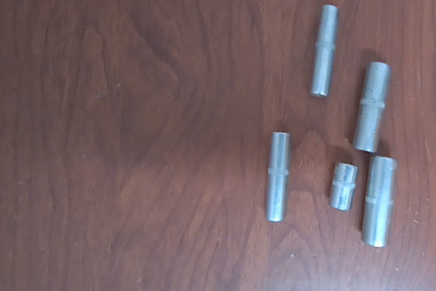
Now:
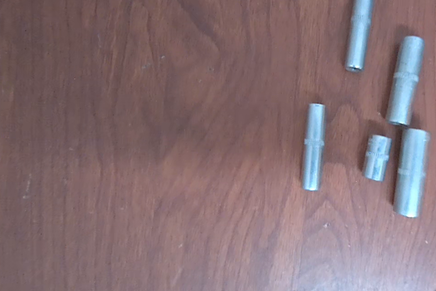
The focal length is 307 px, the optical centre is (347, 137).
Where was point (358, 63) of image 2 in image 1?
[322, 90]
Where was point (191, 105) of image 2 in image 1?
[149, 134]
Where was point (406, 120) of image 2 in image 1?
[373, 147]
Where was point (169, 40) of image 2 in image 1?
[125, 68]
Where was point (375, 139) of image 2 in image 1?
[342, 167]
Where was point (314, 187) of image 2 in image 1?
[278, 218]
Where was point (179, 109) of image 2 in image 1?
[136, 139]
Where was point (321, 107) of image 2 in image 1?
[285, 136]
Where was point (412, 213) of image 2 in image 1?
[380, 243]
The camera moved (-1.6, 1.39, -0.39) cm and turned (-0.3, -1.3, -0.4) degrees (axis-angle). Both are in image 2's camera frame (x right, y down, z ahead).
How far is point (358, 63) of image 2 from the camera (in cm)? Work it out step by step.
In image 1: (322, 90)
Lens distortion: small, but non-square pixels can throw off triangulation
Estimated depth: about 17.9 cm
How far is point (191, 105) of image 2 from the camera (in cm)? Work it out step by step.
In image 1: (149, 134)
Lens distortion: small
Corrected for the turn = (149, 134) rotated by (0.3, 1.3, 0.4) degrees = (159, 131)
Disparity in x = 159 - 191 = -32 px
Pixels from centre = 159 - 347 = -188 px
Depth = (focal length * move right - pixels from centre * move ahead) / disparity = (307 * (-1.6) - (-188) * (-0.39)) / (-32) = (-491.2 - 73.32) / (-32) = -564.52 / (-32) = 17.6 cm
